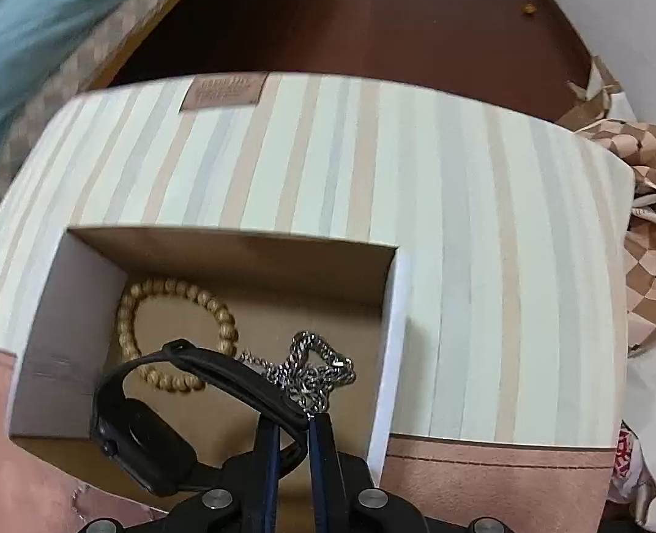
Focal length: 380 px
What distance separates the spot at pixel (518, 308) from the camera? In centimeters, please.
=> Estimated at 20.3 centimeters.
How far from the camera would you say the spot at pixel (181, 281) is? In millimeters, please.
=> That's 217 millimeters.
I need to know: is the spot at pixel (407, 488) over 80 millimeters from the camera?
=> yes
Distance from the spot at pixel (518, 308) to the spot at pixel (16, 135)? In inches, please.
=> Best guess: 22.7 inches.
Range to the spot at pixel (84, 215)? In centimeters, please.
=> Depth: 26.3 centimeters.
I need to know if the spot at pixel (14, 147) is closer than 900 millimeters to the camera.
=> yes
